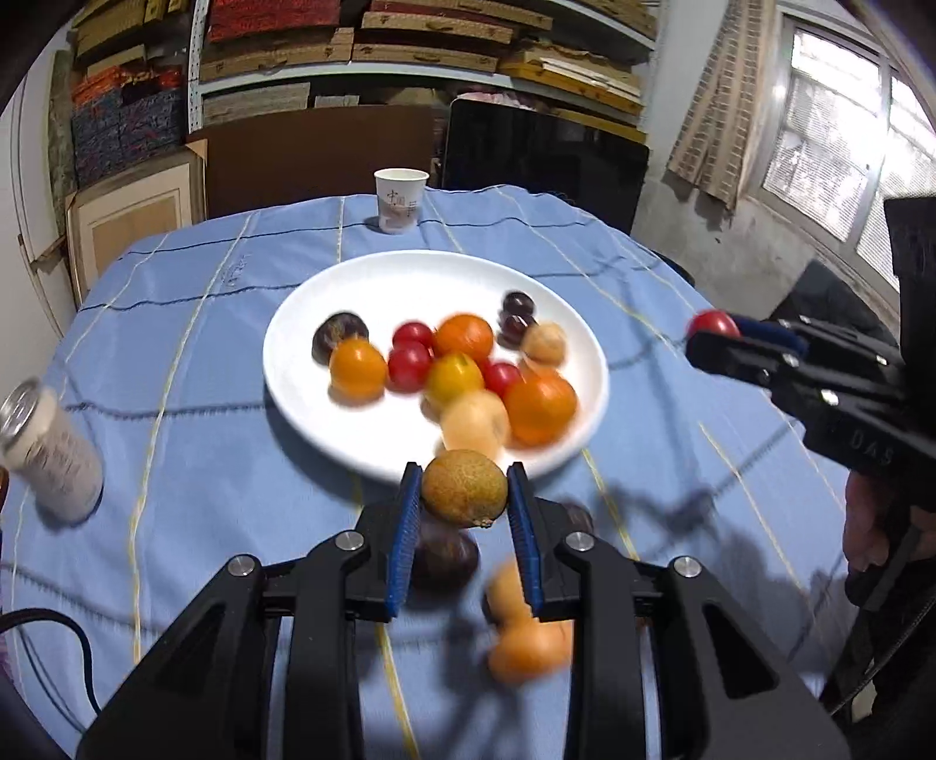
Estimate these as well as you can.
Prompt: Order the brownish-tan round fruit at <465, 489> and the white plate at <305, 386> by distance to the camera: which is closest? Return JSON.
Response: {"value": "brownish-tan round fruit"}

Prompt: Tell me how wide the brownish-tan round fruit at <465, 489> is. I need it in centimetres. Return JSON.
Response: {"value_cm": 2.7}

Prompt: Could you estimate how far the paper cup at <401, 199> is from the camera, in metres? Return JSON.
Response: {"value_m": 0.417}

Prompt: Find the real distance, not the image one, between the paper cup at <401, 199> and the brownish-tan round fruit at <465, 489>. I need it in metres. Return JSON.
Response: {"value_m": 0.421}

